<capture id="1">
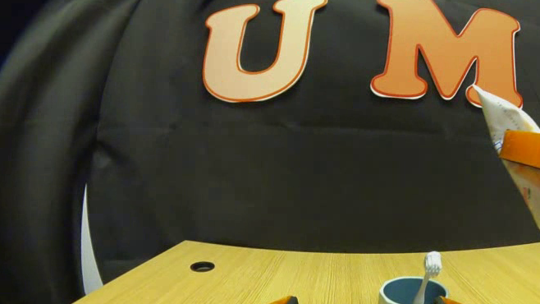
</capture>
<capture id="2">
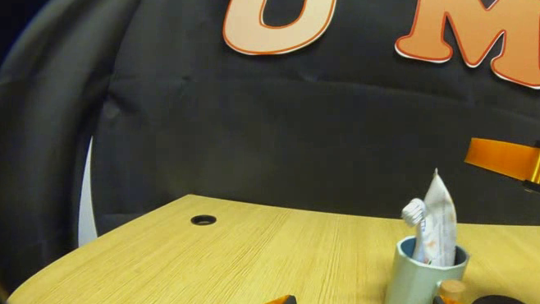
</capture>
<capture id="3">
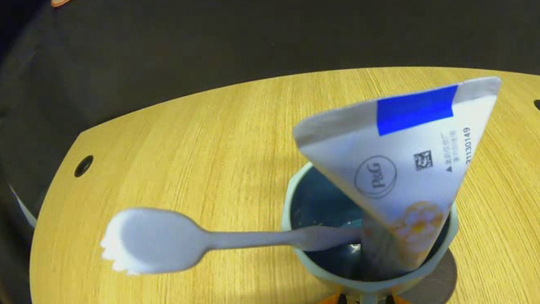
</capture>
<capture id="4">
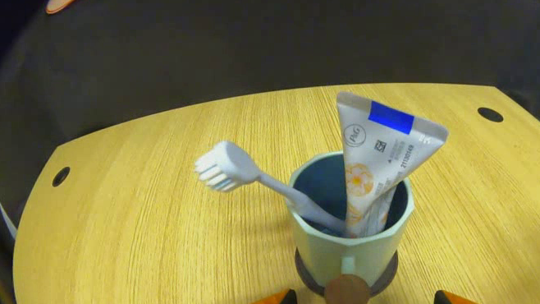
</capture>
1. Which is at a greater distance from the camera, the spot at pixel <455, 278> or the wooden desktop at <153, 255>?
Ranking the spot at pixel <455, 278> and the wooden desktop at <153, 255> by depth, the farther comes out as the wooden desktop at <153, 255>.
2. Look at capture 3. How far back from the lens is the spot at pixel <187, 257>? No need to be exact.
The spot at pixel <187, 257> lies at roughly 9 cm from the camera.
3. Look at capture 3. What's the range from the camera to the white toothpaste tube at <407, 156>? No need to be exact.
The camera is separated from the white toothpaste tube at <407, 156> by 7 cm.
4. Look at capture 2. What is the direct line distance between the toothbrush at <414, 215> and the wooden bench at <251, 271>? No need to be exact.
Straight-line distance, the toothbrush at <414, 215> to the wooden bench at <251, 271>: 27 cm.
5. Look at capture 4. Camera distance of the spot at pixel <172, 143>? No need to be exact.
From the lens, the spot at pixel <172, 143> is about 46 cm away.
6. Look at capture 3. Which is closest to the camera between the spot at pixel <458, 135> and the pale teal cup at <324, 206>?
From the camera's viewpoint, the closer of the spot at pixel <458, 135> and the pale teal cup at <324, 206> is the spot at pixel <458, 135>.
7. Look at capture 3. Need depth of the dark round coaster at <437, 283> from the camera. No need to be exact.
The range from the camera to the dark round coaster at <437, 283> is 16 cm.
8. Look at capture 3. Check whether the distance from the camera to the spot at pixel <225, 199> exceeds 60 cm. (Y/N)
N.
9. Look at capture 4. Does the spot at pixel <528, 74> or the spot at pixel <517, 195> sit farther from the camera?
Between the spot at pixel <517, 195> and the spot at pixel <528, 74>, the one that lies farther from the camera is the spot at pixel <528, 74>.
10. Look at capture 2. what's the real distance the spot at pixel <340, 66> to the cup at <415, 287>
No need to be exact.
In the real scene, the spot at pixel <340, 66> and the cup at <415, 287> are separated by 50 cm, point to point.
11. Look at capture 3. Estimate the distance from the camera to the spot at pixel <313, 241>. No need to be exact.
In camera coordinates, the spot at pixel <313, 241> has a depth of 12 cm.
